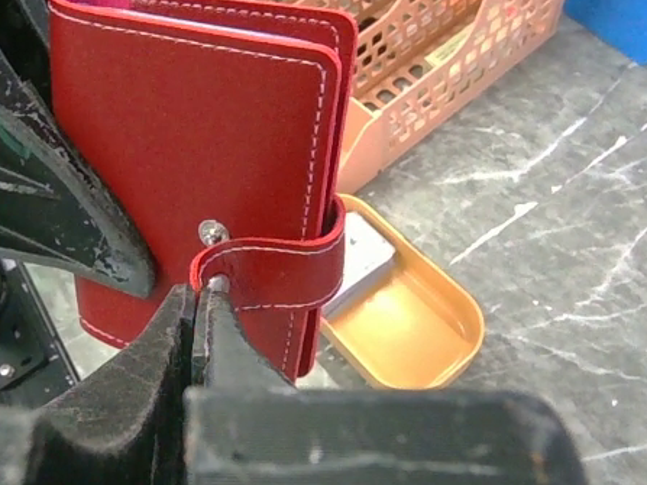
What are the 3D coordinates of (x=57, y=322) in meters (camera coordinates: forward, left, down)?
(0.574, 0.256, 0.077)

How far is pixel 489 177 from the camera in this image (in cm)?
62.1

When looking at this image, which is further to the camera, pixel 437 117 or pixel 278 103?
pixel 437 117

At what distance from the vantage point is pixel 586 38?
698 mm

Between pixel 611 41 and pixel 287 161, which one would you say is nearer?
pixel 287 161

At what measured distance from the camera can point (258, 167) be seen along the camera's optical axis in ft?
0.457

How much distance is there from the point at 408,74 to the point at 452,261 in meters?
0.223

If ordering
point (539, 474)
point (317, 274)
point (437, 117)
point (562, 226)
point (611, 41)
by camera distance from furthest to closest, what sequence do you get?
point (611, 41) > point (437, 117) > point (562, 226) > point (317, 274) > point (539, 474)

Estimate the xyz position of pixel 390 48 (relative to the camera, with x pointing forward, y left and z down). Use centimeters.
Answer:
(65.4, -6.5, -19.9)

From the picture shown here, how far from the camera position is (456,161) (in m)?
0.632

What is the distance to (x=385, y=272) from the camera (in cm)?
56.4

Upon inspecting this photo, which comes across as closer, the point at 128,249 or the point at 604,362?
the point at 128,249

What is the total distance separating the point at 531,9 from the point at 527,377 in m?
0.348

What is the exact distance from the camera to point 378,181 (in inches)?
24.66

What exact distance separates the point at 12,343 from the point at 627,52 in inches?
26.51

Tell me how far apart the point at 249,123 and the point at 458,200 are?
0.498 metres

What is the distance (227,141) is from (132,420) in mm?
81

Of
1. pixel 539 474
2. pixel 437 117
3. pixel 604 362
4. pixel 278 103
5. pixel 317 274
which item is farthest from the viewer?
pixel 437 117

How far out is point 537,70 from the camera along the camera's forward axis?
0.681 meters

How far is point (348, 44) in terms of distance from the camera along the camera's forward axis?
13.9 cm

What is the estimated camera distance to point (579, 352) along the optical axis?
0.537 m

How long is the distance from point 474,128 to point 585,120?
0.103m

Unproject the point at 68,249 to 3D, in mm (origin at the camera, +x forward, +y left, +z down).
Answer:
(169, 72, 2)
